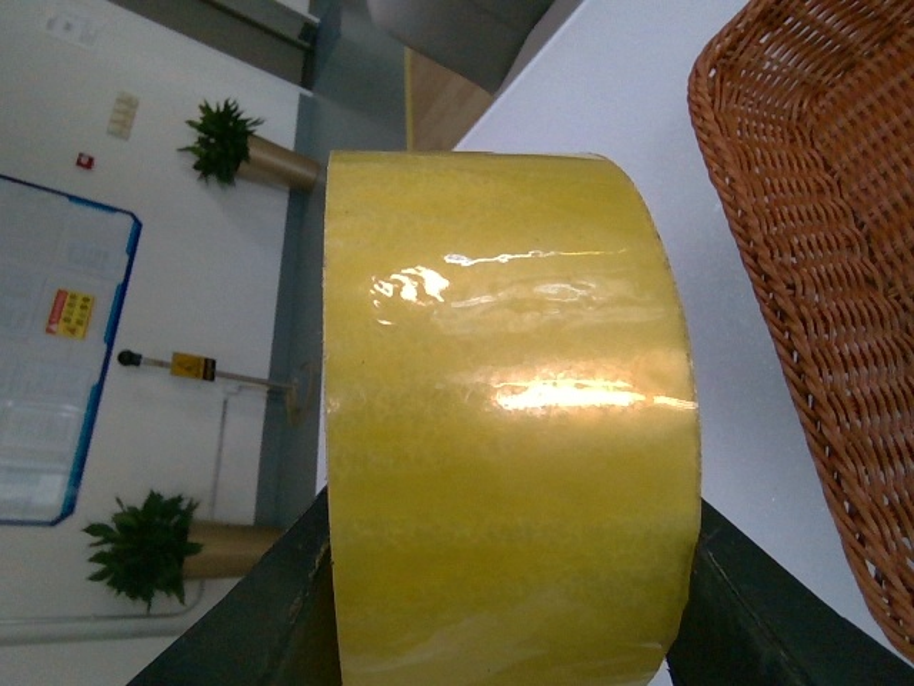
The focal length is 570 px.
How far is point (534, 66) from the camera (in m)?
0.630
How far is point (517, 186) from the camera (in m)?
0.088
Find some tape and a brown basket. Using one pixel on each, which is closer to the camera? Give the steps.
Tape: pixel (511, 410), depth ≈ 7.3 cm
Brown basket: pixel (801, 92), depth ≈ 33.3 cm
Depths: 7.3 < 33.3
Closer to the camera: tape
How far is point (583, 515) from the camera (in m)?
0.073
